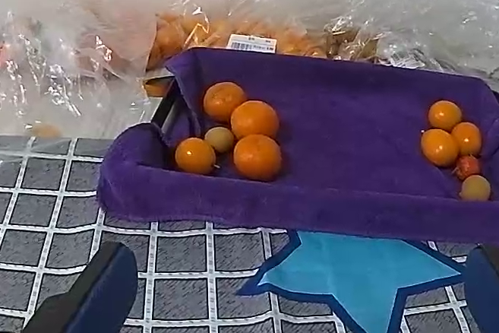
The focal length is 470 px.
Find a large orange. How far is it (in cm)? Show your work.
Pixel: (255, 117)
Edge pixels: (230, 121), (278, 117)
Size in the image = √((278 - 230)² + (121 - 117)²) = 48 px
True size ≈ 4.1 cm
Distance = focal length · true size / size in the image = 470 · 4.1 / 48 = 40.1 cm
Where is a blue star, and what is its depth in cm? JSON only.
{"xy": [365, 278], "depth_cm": 31.5}
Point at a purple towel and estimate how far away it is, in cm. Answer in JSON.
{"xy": [356, 172], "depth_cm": 40.0}
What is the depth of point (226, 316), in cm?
27.9
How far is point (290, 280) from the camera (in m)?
0.308
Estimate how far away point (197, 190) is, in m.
0.330
